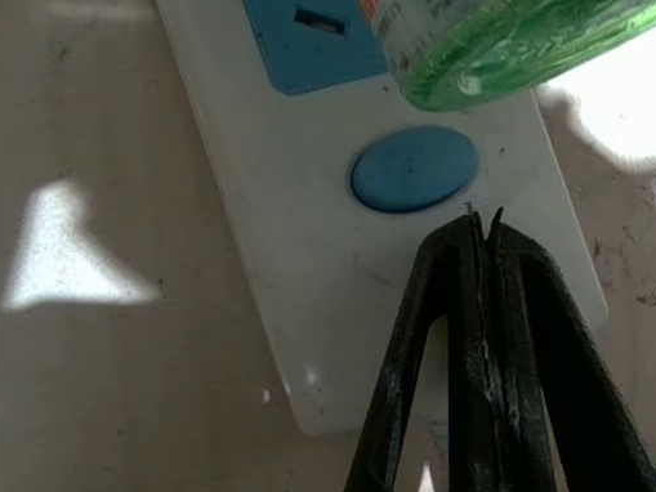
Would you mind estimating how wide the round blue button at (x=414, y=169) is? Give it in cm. Roughly 1.5 cm
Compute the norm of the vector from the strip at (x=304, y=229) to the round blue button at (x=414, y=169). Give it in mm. Roughly 23 mm
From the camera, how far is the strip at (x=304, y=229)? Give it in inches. Roughly 5.6 in
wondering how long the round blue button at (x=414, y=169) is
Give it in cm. Roughly 2.5 cm
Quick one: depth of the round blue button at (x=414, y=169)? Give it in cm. Roughly 14.9 cm
